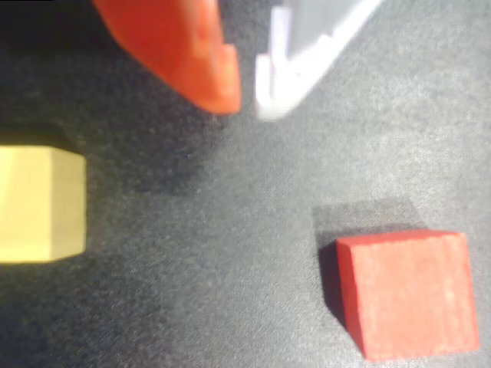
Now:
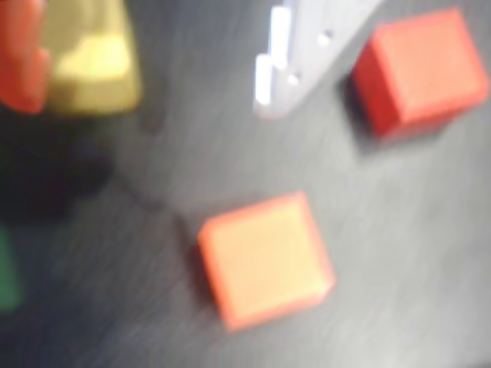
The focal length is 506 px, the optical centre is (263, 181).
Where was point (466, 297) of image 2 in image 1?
out of view
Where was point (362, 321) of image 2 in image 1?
out of view
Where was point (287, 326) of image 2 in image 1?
out of view
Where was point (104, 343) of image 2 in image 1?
out of view
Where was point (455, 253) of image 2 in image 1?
out of view
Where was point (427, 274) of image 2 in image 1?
out of view
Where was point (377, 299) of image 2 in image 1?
out of view
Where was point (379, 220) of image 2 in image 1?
out of view
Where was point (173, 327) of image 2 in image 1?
out of view
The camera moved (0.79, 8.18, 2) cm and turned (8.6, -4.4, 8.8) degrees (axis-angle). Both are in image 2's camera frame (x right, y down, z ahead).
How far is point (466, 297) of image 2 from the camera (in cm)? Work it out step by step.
Same point in image 1: out of view, so can't triangulate
Depth by eye ≈ 14.0 cm
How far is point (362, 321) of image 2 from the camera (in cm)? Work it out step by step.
Same point in image 1: out of view, so can't triangulate
Depth by eye ≈ 13.6 cm
